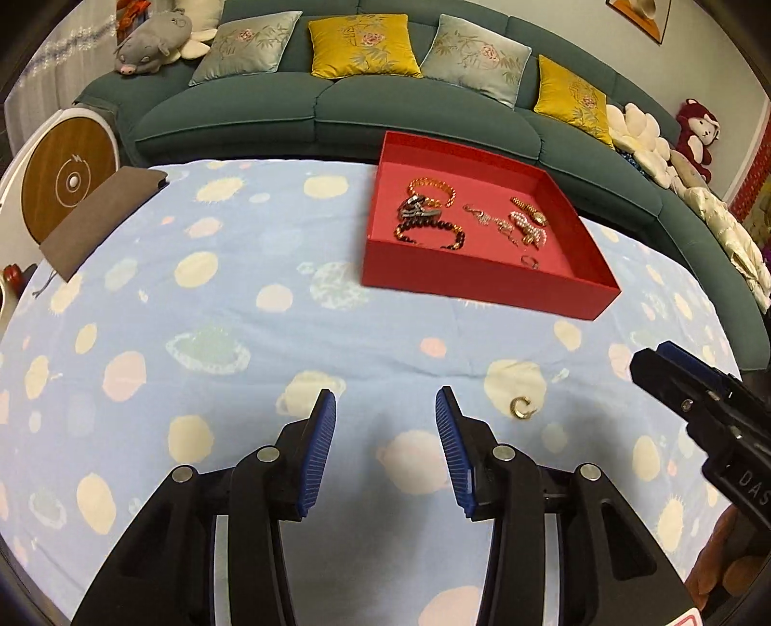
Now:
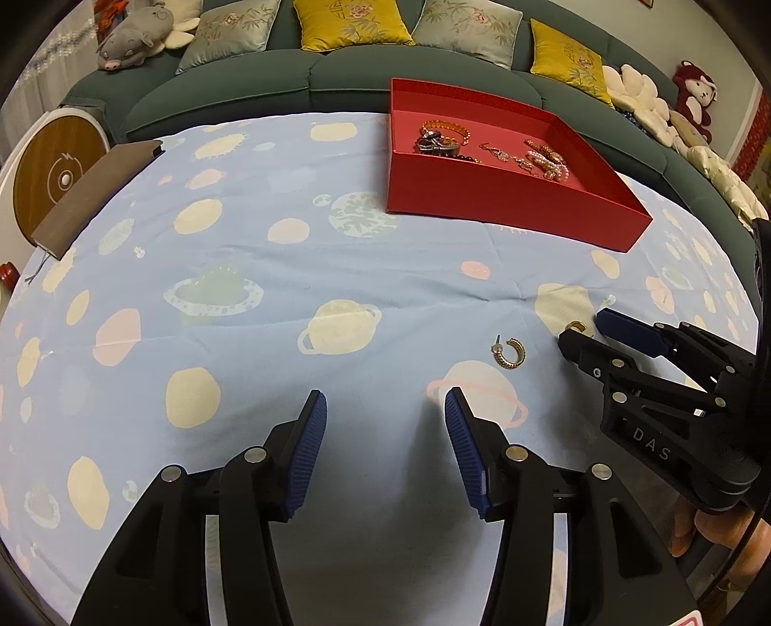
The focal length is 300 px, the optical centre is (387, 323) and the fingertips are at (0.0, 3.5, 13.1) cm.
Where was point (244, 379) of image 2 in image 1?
[232, 430]
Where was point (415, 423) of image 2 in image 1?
[370, 481]
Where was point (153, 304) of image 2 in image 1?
[156, 352]
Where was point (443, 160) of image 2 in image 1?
[412, 250]
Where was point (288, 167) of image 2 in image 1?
[279, 225]
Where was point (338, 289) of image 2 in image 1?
[312, 360]
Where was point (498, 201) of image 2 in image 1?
[466, 280]
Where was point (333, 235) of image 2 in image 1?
[312, 306]
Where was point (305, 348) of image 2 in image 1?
[281, 410]
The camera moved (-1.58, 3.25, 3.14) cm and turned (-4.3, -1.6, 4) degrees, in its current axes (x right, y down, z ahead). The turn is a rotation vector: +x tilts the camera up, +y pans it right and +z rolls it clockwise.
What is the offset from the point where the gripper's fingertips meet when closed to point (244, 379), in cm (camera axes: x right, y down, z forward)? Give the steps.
Same point in image 1: (232, 430)
Lens distortion: too large to triangulate
Estimated depth ≈ 13.4 cm
Right of the camera ≈ -7.1 cm
Down from the camera ≈ 2.8 cm
From the fingertips = (right, down, depth) - fingertips = (-7.1, 2.8, 13.4) - (0.0, 3.5, 13.1) = (-7.1, -0.7, 0.3) cm
Between the fingers? no
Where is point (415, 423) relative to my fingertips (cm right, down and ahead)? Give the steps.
Same point in image 1: (370, 481)
Lens distortion: too large to triangulate
Estimated depth ≈ 13.1 cm
Right of the camera ≈ 1.3 cm
Down from the camera ≈ 4.6 cm
From the fingertips = (right, down, depth) - fingertips = (1.3, 4.6, 13.1) - (0.0, 3.5, 13.1) = (1.3, 1.1, 0.0) cm
Between the fingers? maybe
